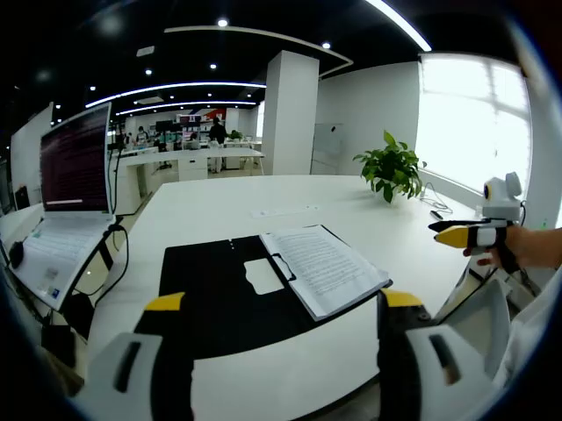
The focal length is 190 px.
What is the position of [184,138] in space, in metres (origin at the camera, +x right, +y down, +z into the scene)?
(-2.612, -1.911, 4.146)

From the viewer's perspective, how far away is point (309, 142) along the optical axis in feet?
10.251

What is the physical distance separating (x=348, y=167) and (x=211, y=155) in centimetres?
237.5

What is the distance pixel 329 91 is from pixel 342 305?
425.9 cm

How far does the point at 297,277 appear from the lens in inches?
14.51

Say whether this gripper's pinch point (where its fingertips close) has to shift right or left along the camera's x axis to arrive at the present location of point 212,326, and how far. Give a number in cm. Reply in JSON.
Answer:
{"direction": "left", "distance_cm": 12.0}

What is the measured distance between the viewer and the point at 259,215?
0.661 meters

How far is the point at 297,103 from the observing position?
271.2cm

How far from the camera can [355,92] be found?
2.781 meters

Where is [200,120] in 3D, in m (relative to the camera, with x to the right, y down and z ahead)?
(-2.311, -2.505, 4.370)

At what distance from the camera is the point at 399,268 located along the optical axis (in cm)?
40.6

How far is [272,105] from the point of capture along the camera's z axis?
9.091ft

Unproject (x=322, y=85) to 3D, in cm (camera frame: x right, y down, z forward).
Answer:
(92.5, -292.0, 354.8)

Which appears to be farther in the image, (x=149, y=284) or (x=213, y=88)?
(x=213, y=88)

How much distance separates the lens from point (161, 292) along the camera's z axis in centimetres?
28.6

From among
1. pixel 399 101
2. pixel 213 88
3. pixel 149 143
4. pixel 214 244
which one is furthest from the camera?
pixel 213 88

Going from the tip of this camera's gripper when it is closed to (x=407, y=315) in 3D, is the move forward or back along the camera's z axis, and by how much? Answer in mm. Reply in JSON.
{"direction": "back", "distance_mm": 53}

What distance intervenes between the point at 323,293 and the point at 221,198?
0.613 metres

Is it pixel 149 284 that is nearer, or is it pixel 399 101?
pixel 149 284

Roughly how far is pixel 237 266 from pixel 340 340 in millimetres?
270

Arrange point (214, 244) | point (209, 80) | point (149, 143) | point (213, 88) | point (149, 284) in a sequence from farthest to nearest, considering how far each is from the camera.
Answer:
point (213, 88)
point (149, 143)
point (209, 80)
point (214, 244)
point (149, 284)

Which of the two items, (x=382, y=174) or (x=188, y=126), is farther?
(x=188, y=126)

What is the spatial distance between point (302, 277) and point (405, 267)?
29.8 cm

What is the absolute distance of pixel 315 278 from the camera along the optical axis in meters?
0.367

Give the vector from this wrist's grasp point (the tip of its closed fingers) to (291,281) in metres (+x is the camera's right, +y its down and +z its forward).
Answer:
(0.014, 0.088, 0.241)

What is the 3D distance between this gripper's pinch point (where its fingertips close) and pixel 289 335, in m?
0.197

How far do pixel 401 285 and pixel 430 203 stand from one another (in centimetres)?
104.6
